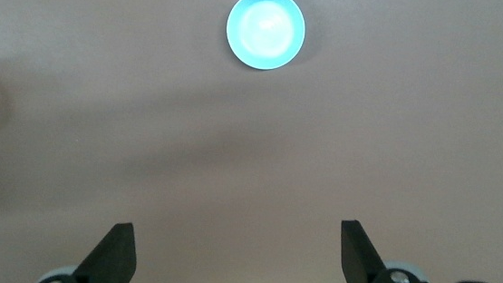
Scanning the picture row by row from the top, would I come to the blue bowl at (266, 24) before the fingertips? Yes.
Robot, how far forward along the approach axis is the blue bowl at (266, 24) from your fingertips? Around 42.1 centimetres forward.
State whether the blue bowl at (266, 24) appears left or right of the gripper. Pretty sure it's right.
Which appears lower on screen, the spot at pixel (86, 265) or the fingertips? In the picture, the spot at pixel (86, 265) appears lower than the fingertips.
